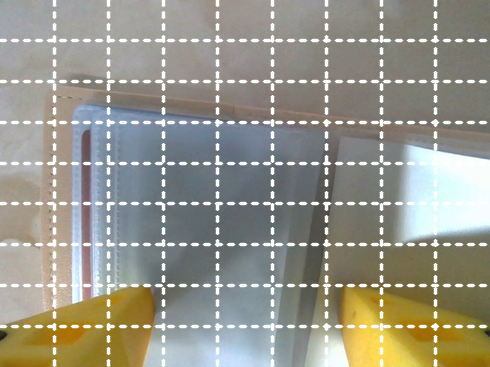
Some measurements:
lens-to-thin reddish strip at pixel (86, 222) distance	9.5 cm
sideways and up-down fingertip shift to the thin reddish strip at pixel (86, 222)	left 5.1 cm, up 2.1 cm
